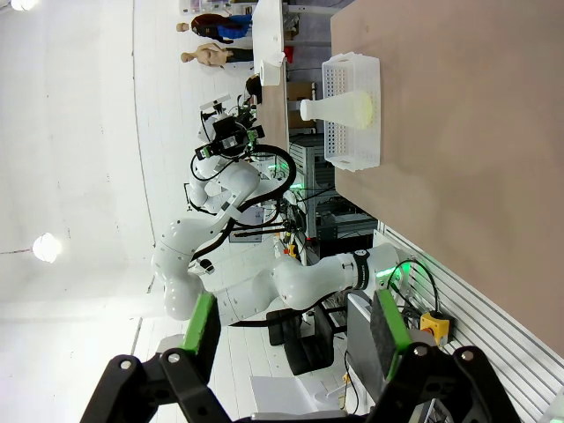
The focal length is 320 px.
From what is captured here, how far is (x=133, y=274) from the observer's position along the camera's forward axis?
201.42 inches

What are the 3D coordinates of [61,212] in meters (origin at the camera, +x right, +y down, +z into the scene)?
(-3.873, -0.064, 4.590)

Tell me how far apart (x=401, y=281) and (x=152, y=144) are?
178.02 inches

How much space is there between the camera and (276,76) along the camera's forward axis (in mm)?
1668

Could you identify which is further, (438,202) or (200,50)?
(200,50)

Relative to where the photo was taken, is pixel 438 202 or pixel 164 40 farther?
pixel 164 40

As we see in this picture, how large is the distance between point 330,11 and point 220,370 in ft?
11.711

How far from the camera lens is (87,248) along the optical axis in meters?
4.960

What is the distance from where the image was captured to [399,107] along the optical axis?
63.5 centimetres

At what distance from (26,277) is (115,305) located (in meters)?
2.406

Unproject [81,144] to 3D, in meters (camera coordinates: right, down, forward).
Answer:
(-3.212, -1.135, 4.252)

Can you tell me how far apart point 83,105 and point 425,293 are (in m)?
5.096

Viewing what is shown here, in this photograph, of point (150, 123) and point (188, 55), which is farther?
point (150, 123)

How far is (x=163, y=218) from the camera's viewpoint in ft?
16.637

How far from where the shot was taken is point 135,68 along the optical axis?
3.986 metres

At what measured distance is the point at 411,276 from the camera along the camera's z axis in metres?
0.904

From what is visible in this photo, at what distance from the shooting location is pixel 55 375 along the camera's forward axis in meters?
2.947

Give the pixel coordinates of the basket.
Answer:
(352, 150)

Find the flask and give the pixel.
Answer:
(339, 107)
